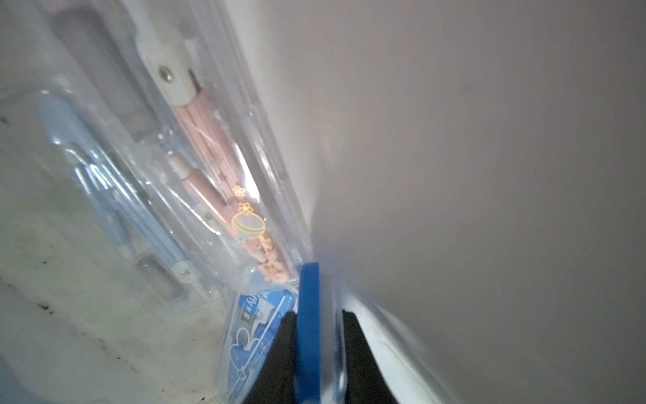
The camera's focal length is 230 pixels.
Let me know the depth of the point at column 334, row 369. Use cm.
Answer:
7.4
The point at column 235, row 373 or the point at column 304, row 381: which one is farther away from the camera?
Answer:
point at column 235, row 373
Say the depth of the point at column 325, row 365. Use cm.
Answer:
7.2
Find out if the point at column 241, row 384 is farther than 20 centimetres from the camera
(yes/no)
Answer:
no
Compute the norm of the vector from the point at column 235, row 373 to the point at column 290, row 331. Use cm.
Answer:
7.7
